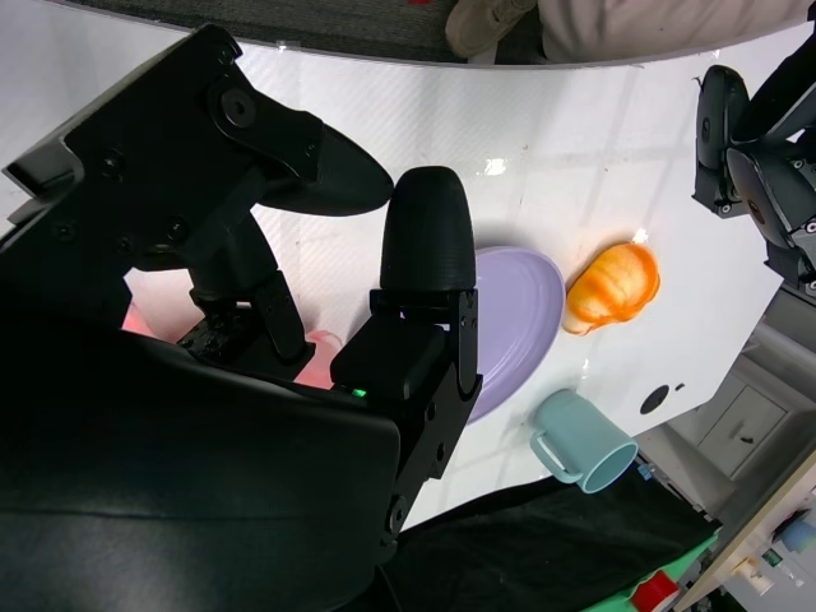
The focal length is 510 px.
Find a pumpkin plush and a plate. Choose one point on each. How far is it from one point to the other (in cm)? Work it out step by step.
Pumpkin plush: at (612, 287), depth ≈ 45.6 cm
Plate: at (517, 313), depth ≈ 45.7 cm
Gap across the image ≈ 9.0 cm
Depth gap = 45.7 − 45.6 = 0.1 cm
Straight-line distance = √(gap across the image² + depth gap²) = √(9.0² + 0.1²) = 9.0 cm
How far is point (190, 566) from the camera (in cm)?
6.0
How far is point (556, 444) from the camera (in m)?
0.553
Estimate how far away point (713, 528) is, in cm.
102.9
